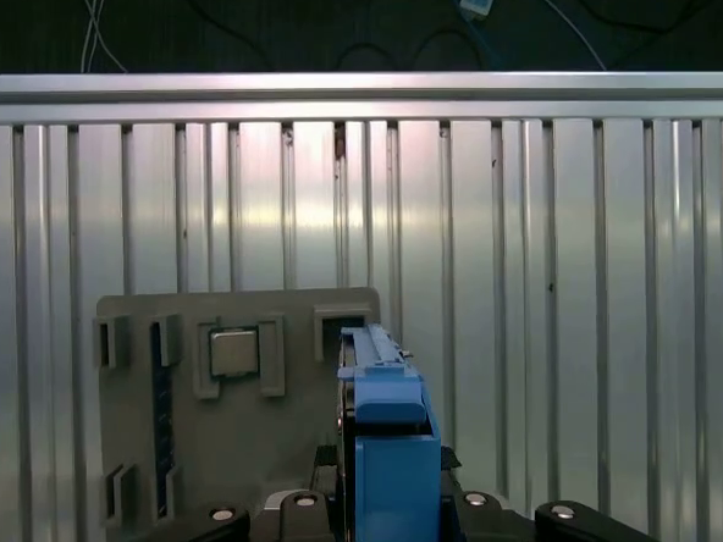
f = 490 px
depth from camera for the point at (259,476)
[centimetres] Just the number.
35
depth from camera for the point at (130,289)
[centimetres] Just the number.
36
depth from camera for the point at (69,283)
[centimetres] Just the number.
35
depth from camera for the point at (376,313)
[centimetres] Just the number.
36
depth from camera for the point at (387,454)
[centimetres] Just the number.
12
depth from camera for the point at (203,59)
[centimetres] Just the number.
118
